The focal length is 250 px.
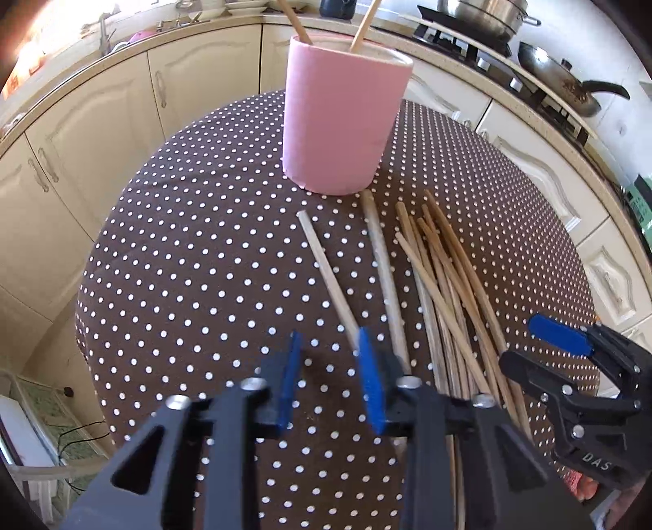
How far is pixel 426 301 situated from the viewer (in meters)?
0.17

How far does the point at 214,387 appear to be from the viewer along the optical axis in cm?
12.7

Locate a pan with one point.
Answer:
(566, 81)

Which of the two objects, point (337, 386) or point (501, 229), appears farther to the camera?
point (501, 229)

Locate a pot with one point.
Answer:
(484, 15)

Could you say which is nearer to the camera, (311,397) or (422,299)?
(311,397)

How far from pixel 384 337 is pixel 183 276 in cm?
14.3

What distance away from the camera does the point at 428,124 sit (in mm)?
287

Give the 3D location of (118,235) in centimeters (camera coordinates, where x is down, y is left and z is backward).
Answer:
(-3.0, 17.3, -15.2)

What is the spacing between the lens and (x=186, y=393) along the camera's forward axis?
0.12 metres

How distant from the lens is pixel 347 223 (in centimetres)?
19.1

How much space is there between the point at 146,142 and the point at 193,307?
0.81 m

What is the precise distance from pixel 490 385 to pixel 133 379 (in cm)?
24.5

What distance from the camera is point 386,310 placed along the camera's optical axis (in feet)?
0.54

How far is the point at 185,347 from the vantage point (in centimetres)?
13.4

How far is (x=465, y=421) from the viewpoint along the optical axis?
0.06 m

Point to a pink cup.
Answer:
[342, 119]

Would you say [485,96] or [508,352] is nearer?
[508,352]

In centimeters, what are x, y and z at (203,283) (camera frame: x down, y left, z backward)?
(0.7, 8.3, -15.5)

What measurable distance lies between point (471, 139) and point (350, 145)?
0.28 m
